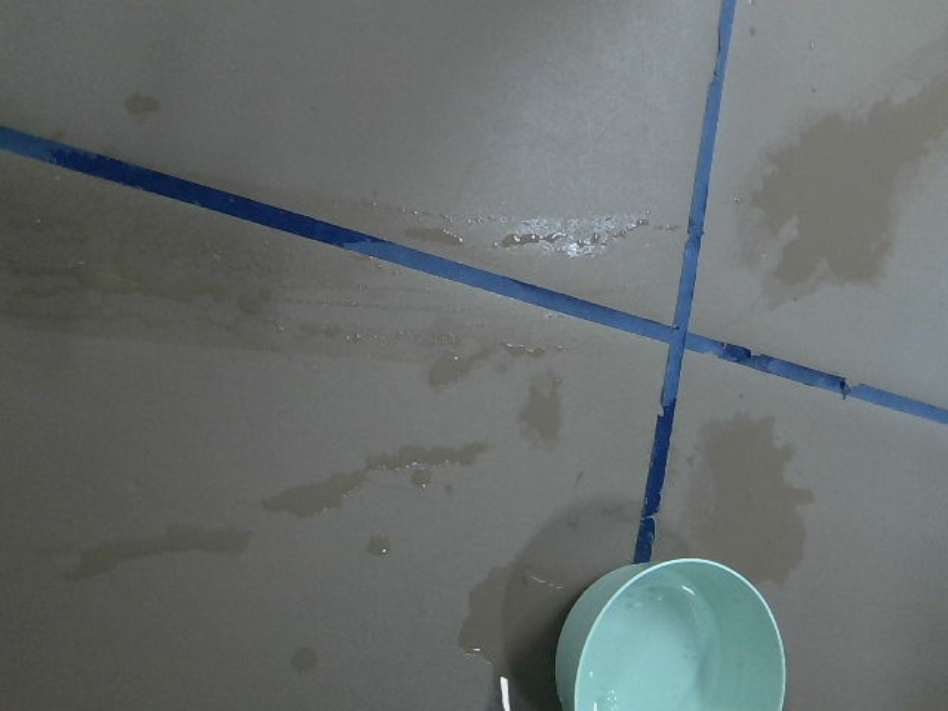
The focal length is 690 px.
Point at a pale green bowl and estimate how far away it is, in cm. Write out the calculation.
Position in the image: (679, 636)
Endpoints: (560, 634), (778, 634)
Apparent span = 778 - 560 = 218 px
Physical span ≈ 11.1 cm
Distance from the camera = focal length · physical span / apparent span = 690 · 11.1 / 218 = 35.1 cm
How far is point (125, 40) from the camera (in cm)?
30.9
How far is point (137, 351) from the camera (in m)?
0.302
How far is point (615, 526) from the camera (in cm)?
37.2
